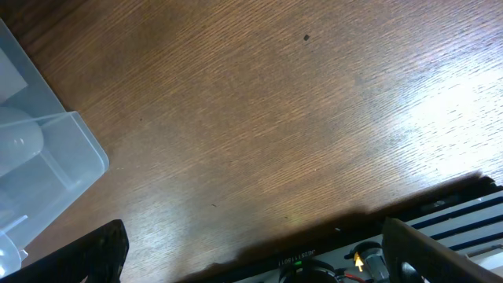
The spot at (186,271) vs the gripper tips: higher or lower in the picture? Lower.
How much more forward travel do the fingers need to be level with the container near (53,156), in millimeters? Approx. 186 millimeters.
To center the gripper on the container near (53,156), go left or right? left
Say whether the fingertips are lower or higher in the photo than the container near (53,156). Lower.
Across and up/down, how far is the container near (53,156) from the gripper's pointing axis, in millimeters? 229 millimeters left, 68 millimeters down.
